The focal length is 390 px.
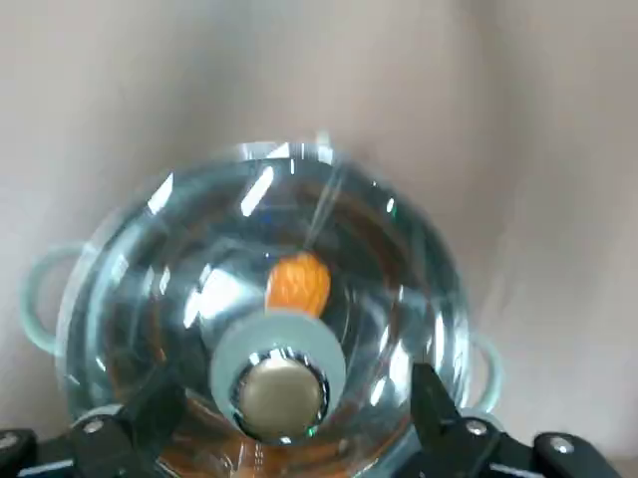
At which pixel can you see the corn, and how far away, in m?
(295, 282), 0.275 m

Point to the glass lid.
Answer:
[169,289]

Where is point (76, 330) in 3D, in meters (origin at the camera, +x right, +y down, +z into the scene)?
(-0.141, 0.050, 0.222)

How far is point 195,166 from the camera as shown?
0.732ft

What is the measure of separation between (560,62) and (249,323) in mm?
401

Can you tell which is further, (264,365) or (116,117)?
(116,117)

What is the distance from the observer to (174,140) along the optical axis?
34.5cm

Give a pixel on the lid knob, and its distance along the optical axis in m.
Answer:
(278, 395), 0.170 m

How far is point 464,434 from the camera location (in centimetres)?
9.3

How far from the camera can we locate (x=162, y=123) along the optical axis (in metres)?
0.343

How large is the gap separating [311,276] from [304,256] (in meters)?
0.019

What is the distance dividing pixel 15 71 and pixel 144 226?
23.4 centimetres

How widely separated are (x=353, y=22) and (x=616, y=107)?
28.1cm

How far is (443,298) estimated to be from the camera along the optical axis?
0.833 ft

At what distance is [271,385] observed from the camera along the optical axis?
0.170 m

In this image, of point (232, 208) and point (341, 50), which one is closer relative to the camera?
point (232, 208)

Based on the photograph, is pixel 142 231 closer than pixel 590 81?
Yes

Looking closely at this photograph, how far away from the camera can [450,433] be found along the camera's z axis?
0.312 ft

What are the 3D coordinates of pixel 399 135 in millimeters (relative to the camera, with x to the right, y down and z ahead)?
(75, -103, 367)

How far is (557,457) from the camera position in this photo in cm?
8.5
